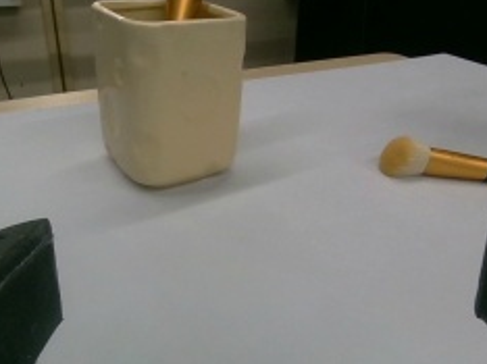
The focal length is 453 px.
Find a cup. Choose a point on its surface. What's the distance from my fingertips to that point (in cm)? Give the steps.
Where the fingertips would meet: pixel (261, 235), depth: about 11.4 cm
Cup: pixel (171, 92), depth: about 27.1 cm
Forward = object depth - fingertip depth = 27.1 - 11.4 = 15.7 cm
Right of the fingertips: about -4.1 cm
Down from the fingertips: about -7.6 cm
Total distance = sqrt(forward^2 + right^2 + down^2) = sqrt(15.7^2 + (-4.1)^2 + (-7.6)^2) = 17.9 cm
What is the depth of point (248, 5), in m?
1.746
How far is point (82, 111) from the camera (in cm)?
42.5
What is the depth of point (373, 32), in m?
1.471
